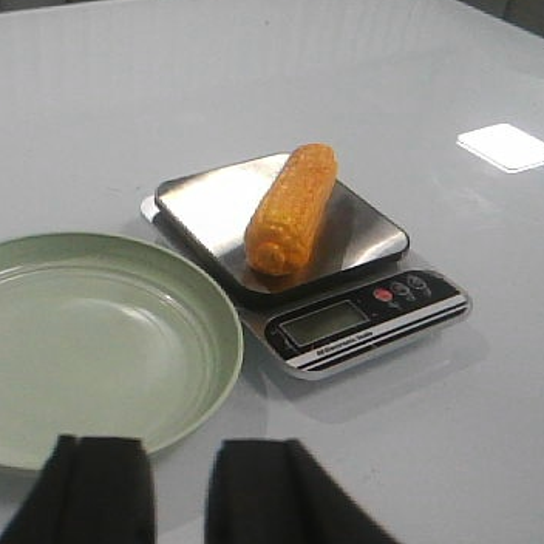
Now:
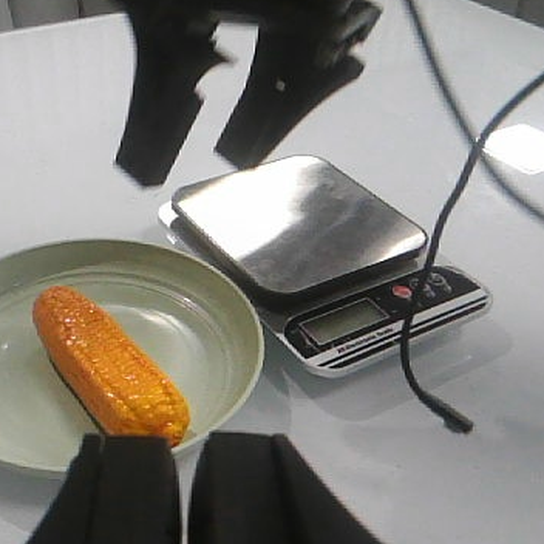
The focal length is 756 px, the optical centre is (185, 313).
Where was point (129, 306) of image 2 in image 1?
[108, 302]
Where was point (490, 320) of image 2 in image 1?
[469, 326]
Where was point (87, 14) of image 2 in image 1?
[74, 1]
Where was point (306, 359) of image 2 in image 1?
[286, 360]
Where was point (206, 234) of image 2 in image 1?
[187, 230]
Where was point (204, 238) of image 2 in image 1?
[186, 234]
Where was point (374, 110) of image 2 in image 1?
[360, 108]
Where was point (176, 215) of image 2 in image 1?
[158, 210]
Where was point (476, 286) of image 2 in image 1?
[456, 291]
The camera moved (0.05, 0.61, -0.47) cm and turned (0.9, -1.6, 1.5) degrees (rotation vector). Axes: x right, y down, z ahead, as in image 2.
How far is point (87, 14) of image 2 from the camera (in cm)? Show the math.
Match in image 1: (74, 1)
Lens distortion: small
With the camera's turn undone = (74, 1) rotated by (-0.9, 1.6, -1.5) degrees = (88, 19)
Disparity in y = 19 − 14 = 5 px, too small to triangulate
Estimated depth ≈ 120.7 cm
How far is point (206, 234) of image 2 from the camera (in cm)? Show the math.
Match in image 1: (187, 230)
Lens distortion: small
With the camera's turn undone = (187, 230) rotated by (-0.9, 1.6, -1.5) degrees = (206, 242)
Disparity in y = 242 − 234 = 8 px, too small to triangulate
Estimated depth ≈ 50.5 cm
